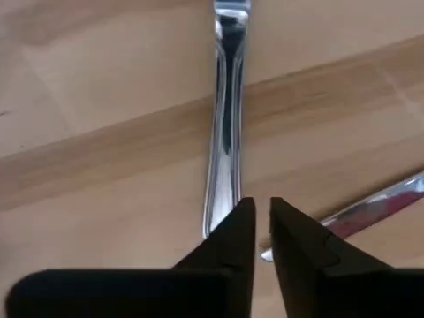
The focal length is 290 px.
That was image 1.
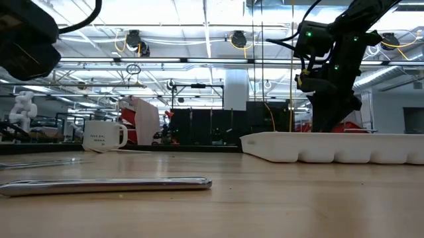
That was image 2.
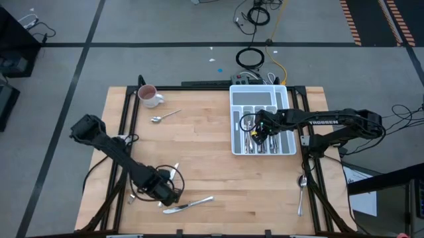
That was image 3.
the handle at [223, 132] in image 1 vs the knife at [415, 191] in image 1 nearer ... The handle
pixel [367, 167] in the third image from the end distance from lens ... 0.140 meters
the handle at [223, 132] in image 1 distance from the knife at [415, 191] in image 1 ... 0.112 meters
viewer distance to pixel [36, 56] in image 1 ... 0.110 meters
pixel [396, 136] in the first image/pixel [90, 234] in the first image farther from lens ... Pixel [90, 234] in the first image
